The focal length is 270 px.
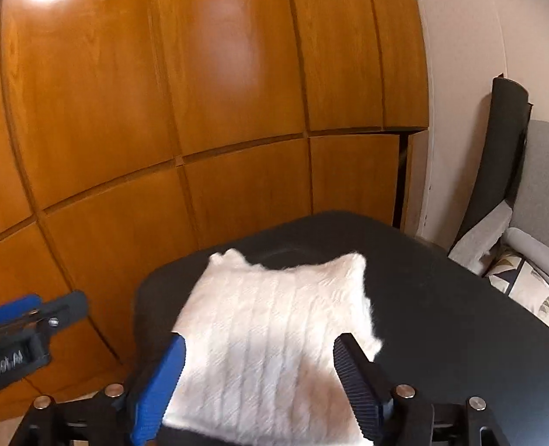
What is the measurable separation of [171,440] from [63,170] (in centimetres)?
55.7

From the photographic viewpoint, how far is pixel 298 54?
637mm

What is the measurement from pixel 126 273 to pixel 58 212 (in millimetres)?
236

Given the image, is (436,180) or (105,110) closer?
(105,110)

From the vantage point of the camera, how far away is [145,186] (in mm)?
558

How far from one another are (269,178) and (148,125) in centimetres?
34.2

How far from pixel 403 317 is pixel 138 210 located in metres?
0.584

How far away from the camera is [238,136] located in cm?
64.3

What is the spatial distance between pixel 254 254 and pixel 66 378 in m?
0.748

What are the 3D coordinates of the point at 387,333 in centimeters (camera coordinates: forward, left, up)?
(34.5, -16.9, -15.5)

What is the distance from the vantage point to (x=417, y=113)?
3.184ft

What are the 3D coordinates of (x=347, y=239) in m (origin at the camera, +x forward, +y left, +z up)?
(0.596, -0.168, -0.034)

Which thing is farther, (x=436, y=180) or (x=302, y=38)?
(x=436, y=180)

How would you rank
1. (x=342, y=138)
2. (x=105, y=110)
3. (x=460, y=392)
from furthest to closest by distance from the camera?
(x=342, y=138) → (x=105, y=110) → (x=460, y=392)

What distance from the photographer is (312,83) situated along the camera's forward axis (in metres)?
0.686

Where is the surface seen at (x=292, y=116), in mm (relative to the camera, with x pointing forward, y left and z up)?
(696, -52, 295)

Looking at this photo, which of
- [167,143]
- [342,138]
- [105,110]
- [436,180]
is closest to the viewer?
[105,110]

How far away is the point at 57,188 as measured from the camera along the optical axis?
44.5 centimetres

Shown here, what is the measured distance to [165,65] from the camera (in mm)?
492

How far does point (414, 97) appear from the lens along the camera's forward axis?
36.57 inches

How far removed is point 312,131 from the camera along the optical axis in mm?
749

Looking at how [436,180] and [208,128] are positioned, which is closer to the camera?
[208,128]

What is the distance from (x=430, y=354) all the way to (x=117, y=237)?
2.176ft
